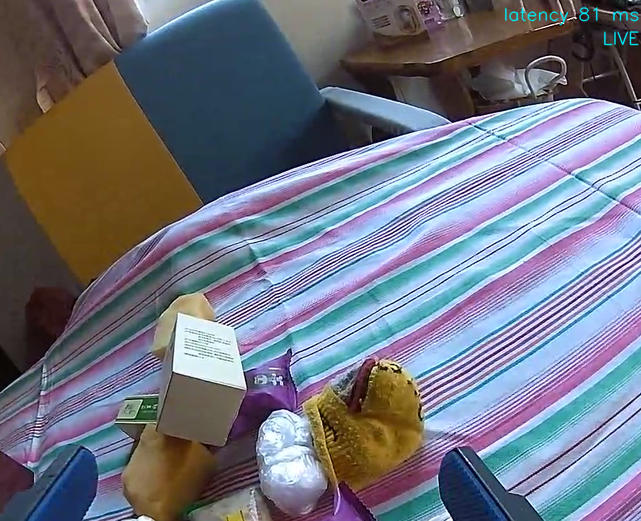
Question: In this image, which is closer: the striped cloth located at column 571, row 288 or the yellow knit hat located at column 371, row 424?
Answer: the yellow knit hat

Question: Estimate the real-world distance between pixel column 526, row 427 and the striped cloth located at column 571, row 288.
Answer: about 11.8 centimeters

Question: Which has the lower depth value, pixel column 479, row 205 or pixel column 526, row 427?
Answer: pixel column 526, row 427

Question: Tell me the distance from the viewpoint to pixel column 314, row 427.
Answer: about 22.2 centimeters

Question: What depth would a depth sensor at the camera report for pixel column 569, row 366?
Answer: about 22.0 centimeters

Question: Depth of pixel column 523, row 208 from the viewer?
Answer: about 35.2 centimeters

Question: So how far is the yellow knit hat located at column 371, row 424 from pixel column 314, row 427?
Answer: about 3.4 centimeters

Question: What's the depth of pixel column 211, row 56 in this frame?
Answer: about 86.0 centimeters

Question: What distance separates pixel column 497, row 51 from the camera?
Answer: about 76.1 centimeters

